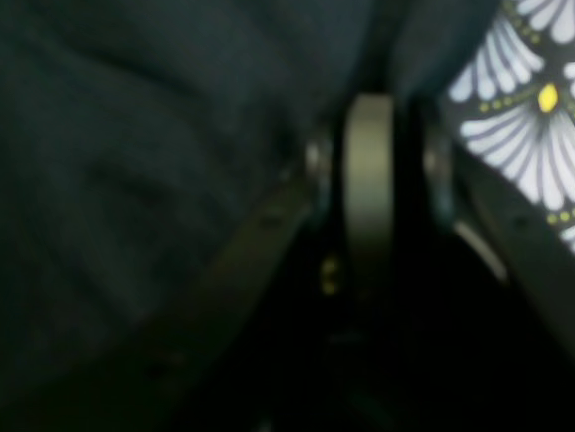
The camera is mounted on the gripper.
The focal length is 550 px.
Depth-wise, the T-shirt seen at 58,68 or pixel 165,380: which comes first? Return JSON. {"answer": "pixel 165,380"}
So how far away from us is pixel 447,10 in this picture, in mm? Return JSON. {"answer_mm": 111}
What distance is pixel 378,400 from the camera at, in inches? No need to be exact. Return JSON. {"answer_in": 4}
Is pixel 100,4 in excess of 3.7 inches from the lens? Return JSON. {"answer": true}
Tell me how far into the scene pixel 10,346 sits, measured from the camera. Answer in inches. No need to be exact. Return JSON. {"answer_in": 5}
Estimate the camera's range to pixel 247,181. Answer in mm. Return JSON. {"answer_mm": 120}
